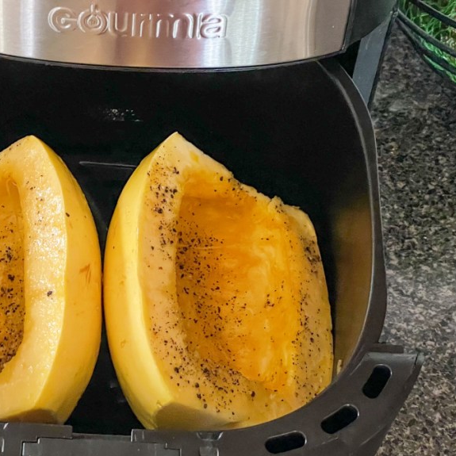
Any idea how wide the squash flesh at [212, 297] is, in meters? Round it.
0.10 m.
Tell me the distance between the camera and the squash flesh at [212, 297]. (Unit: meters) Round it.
0.54 m.
